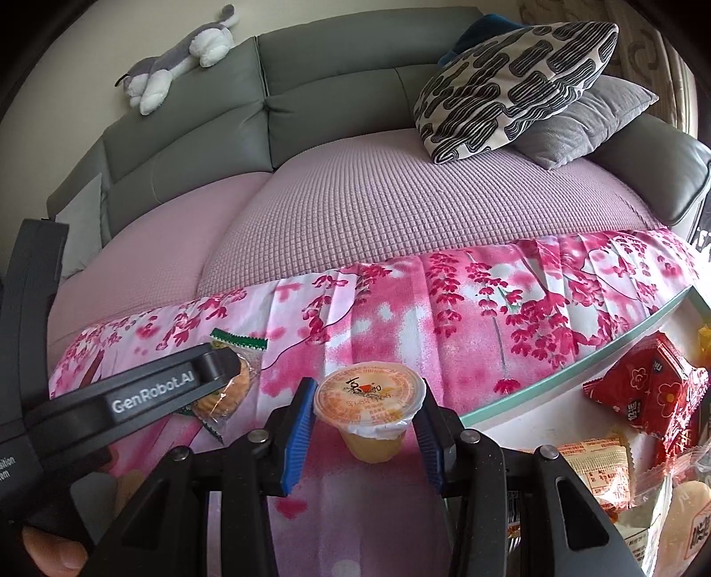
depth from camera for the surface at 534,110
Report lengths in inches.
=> 9.3 inches or so.
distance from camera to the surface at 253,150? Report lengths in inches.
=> Maybe 25.3 inches.
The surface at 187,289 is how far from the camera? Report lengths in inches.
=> Somewhere near 13.0 inches.
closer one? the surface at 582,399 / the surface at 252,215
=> The surface at 582,399 is the nearer one.
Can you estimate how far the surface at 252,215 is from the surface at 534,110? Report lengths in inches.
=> Straight line: 17.1 inches.
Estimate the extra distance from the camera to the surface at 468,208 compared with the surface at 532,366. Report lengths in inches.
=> Approximately 4.7 inches.
